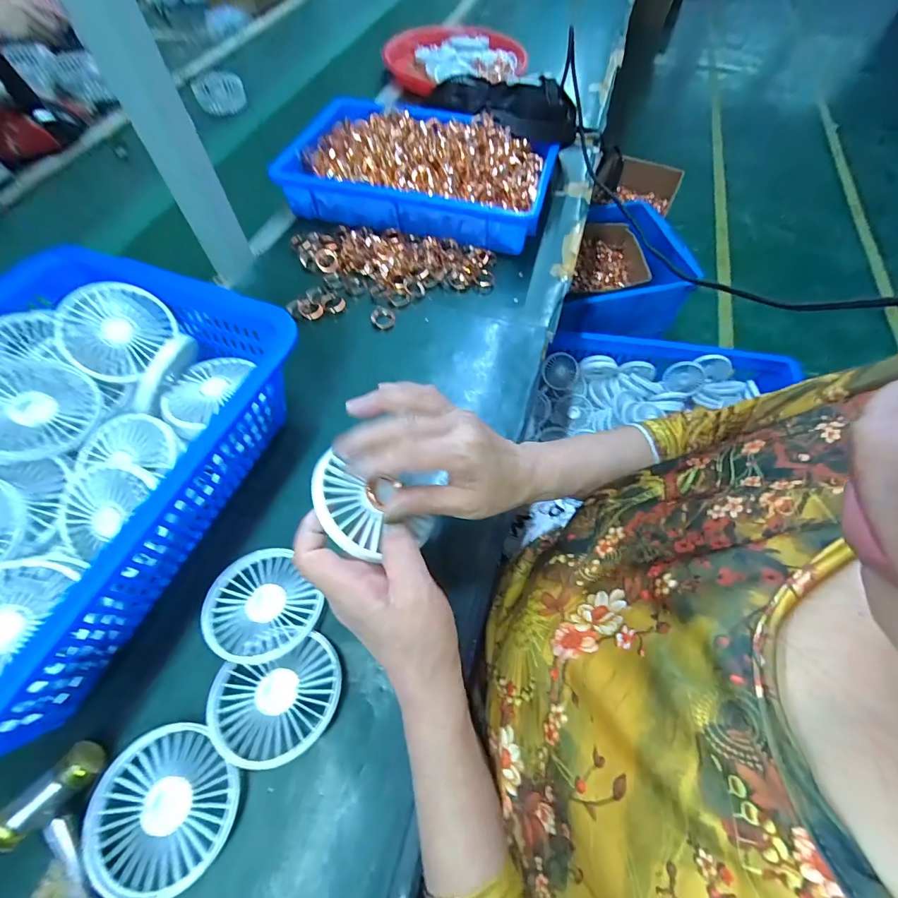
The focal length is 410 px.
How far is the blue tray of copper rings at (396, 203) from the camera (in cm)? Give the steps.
Opposite edges: (277, 156), (543, 209)
Real size ≈ 39.5 cm
Apparent size = √((543 - 277)² + (209 - 156)²) = 271 px
Depth = focal length × real size / apparent size = 410 × 39.5 / 271 = 59.8 cm
